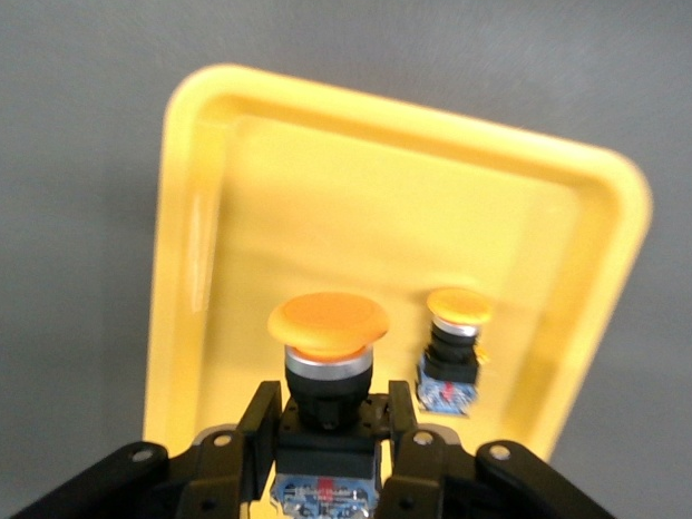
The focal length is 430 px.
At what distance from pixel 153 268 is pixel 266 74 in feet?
0.505

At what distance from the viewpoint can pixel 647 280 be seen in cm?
26.7

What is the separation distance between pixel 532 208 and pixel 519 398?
0.130 metres

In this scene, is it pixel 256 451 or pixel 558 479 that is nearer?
pixel 558 479

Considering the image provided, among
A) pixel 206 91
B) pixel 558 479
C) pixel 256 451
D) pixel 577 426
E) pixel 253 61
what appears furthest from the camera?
pixel 577 426

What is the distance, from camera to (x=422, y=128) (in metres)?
0.229

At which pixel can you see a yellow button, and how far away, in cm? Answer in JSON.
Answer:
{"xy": [328, 354], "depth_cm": 12.8}

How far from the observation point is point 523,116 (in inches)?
9.70

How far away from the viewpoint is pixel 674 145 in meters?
0.243

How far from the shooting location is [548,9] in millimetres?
230

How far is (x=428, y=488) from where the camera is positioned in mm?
89

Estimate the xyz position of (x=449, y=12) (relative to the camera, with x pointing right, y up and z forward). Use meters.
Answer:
(0.057, 0.136, 0.235)

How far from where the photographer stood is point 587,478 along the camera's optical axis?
1.029 ft

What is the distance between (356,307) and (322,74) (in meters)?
0.165

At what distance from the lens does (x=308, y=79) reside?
25.1 centimetres

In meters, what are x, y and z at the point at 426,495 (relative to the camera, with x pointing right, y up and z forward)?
(0.016, -0.048, 0.087)

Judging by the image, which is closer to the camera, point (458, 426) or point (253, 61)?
point (253, 61)

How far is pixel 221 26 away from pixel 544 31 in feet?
0.596
